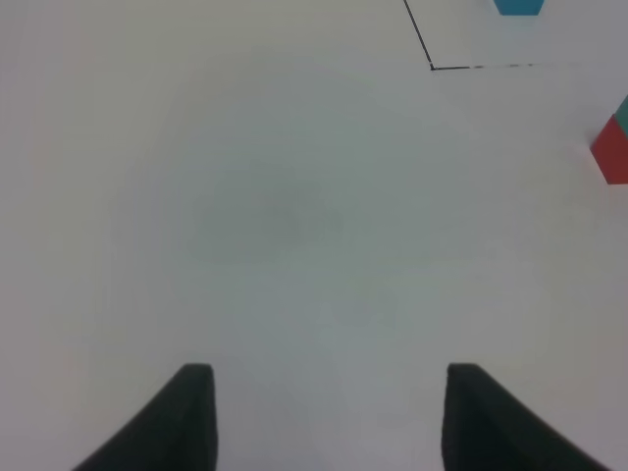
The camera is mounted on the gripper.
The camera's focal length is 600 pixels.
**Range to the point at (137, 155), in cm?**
45.9 cm

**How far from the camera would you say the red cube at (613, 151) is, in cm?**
47.8 cm

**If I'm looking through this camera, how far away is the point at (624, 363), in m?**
0.387 m

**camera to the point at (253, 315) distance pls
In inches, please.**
15.3 in

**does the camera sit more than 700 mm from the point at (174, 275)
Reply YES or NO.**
NO

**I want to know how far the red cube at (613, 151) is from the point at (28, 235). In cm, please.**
44.2 cm

